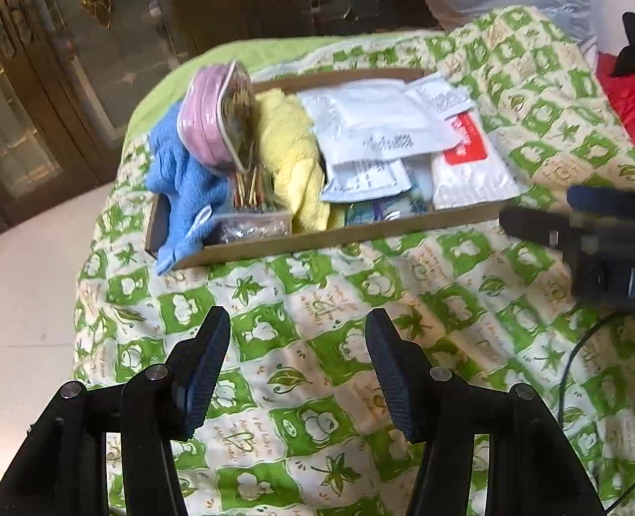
Find a quilt. Give the pixel, then the depth in meters. (349, 388), 0.179 m
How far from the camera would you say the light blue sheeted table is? Can't see any light blue sheeted table
Point to a blue cloth. (186, 180)
Does the photo show a yellow towel? Return a boolean. True
